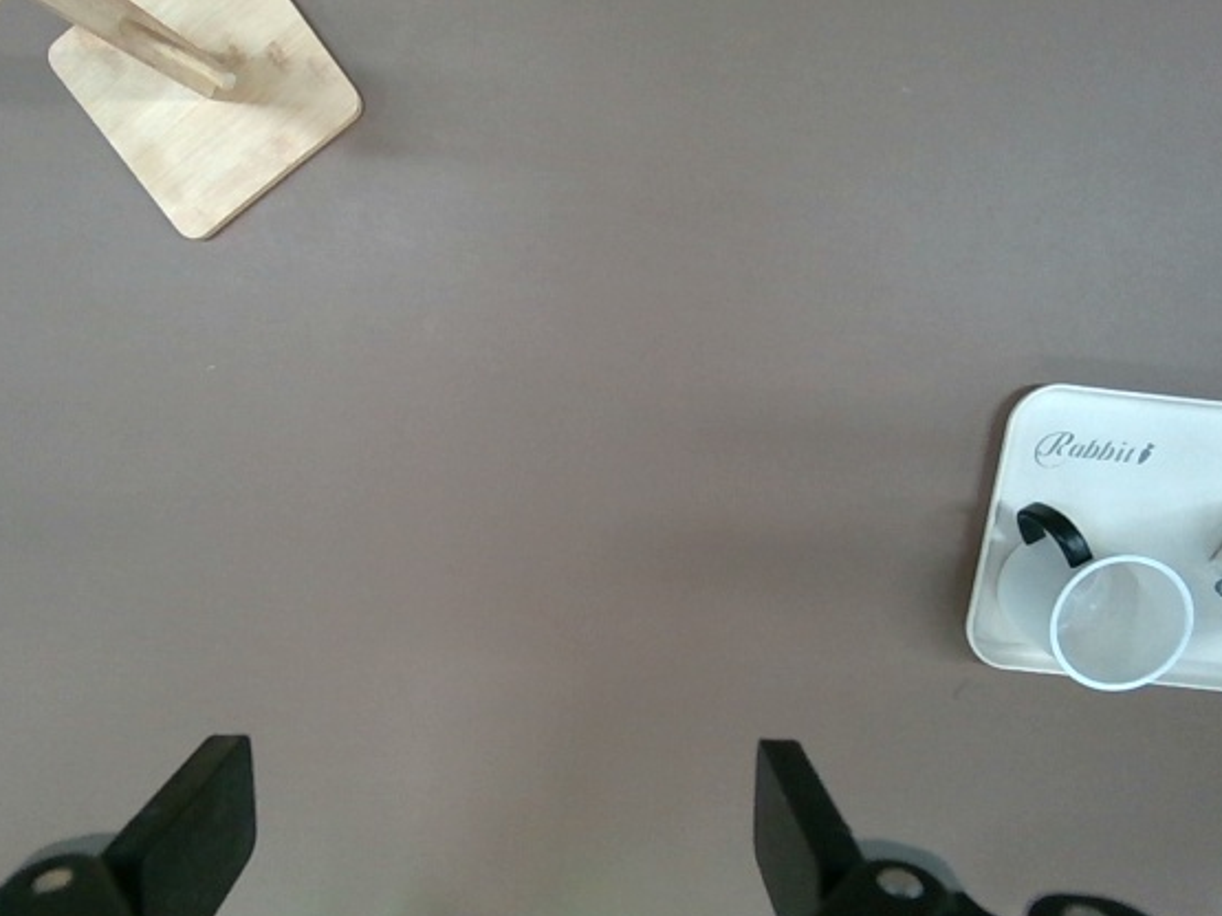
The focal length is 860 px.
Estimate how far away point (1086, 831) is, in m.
0.689
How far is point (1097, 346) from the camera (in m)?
0.620
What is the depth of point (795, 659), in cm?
66.5
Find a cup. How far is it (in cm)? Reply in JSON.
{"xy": [1115, 617], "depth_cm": 62.7}
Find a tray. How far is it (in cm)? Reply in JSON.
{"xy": [1150, 474], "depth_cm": 63.3}
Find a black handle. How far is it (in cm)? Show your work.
Position in the image: (1038, 520)
Edges: (1019, 515), (1091, 552)
Size in the image = sqrt((1091 - 1019)^2 + (552 - 515)^2) = 81 px
Physical size: about 5.8 cm
Distance from the camera = focal length * physical size / size in the image = 860 * 5.8 / 81 = 61.6 cm
